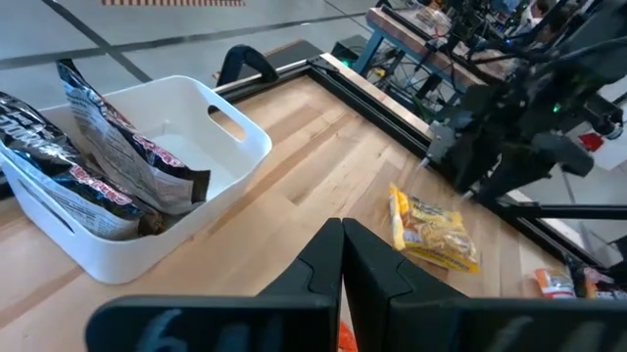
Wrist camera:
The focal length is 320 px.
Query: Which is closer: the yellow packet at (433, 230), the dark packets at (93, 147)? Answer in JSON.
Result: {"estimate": "dark packets"}
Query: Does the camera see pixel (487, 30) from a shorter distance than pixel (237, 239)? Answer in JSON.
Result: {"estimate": false}
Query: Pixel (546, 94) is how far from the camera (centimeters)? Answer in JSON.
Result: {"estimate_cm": 36}
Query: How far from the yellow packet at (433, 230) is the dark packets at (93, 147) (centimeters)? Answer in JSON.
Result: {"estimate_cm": 40}
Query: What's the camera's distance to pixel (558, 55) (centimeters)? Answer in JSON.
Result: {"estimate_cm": 34}
